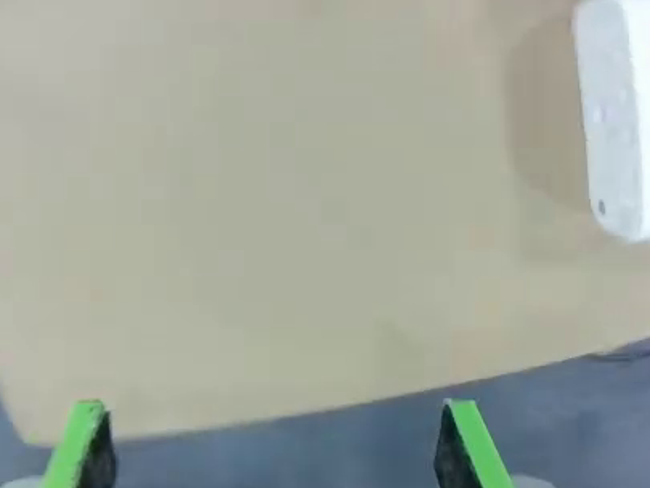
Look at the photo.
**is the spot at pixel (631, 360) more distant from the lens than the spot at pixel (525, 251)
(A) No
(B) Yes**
B

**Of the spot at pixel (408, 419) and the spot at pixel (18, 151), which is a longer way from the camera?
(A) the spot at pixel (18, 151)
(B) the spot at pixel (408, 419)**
B

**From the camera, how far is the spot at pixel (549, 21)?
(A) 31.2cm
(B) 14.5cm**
A

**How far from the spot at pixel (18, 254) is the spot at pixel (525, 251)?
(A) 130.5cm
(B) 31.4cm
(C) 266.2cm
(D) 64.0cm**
B

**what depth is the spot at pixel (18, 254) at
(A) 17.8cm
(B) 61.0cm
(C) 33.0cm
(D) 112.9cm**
C

